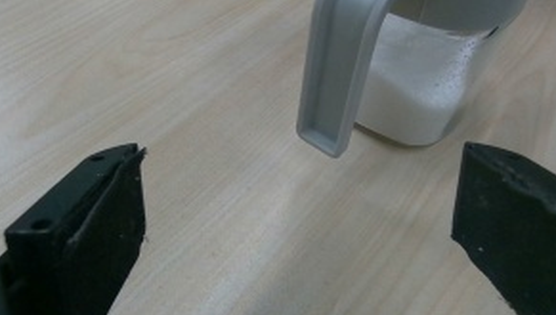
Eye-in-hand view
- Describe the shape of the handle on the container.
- Long and straight, with a rounded end
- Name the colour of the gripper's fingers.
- Black
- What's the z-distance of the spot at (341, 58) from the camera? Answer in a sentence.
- I'd estimate 140mm.
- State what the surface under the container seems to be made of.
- Wood or wood-effect laminate
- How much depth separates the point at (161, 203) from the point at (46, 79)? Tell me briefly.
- Approximately 46mm.
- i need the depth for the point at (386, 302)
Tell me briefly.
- About 157mm.
